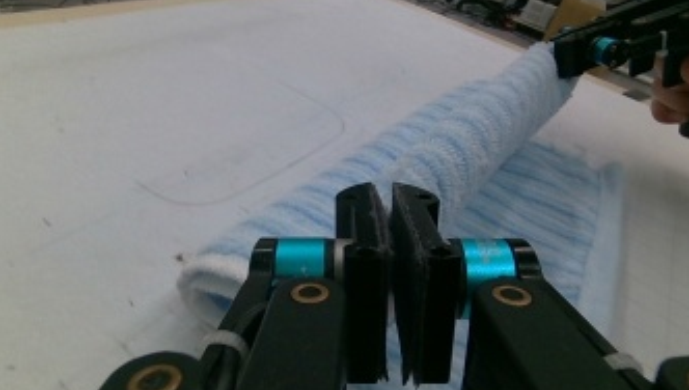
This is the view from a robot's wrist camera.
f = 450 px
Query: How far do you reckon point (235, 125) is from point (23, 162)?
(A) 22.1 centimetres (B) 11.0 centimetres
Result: B
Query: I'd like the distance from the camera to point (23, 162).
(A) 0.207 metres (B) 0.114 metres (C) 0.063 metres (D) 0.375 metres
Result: A
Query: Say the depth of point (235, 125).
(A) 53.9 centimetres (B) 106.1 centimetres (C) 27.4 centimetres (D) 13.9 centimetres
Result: C
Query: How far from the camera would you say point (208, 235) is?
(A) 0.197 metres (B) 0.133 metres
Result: A
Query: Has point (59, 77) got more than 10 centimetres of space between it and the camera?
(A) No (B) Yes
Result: B
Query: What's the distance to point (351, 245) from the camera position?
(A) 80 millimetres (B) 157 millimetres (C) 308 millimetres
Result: A
